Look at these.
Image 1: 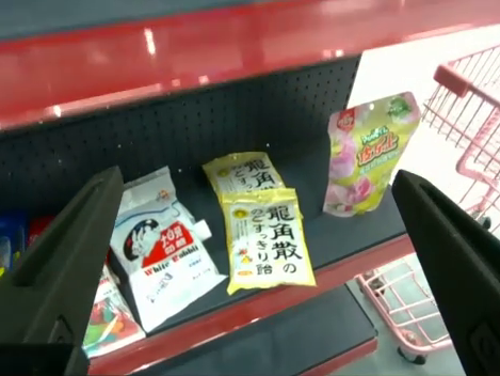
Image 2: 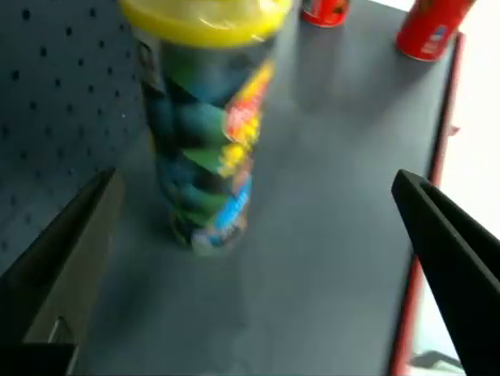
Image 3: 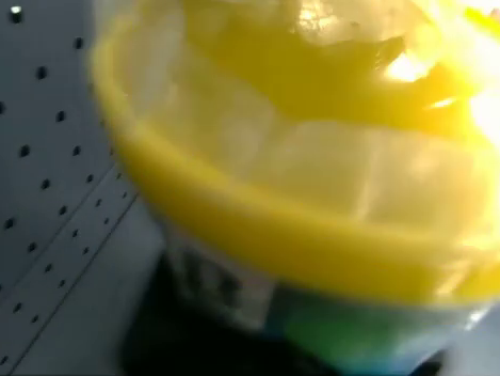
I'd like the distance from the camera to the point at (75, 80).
17.3 cm
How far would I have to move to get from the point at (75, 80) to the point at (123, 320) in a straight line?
14.7 cm
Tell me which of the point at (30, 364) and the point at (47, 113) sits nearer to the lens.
the point at (47, 113)
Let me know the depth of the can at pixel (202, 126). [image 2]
16.3 cm
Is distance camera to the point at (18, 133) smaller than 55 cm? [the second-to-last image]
yes
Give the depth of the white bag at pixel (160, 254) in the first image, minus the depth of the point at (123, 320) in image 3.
29.2 cm
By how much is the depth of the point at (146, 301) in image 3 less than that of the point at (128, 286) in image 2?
4.9 cm
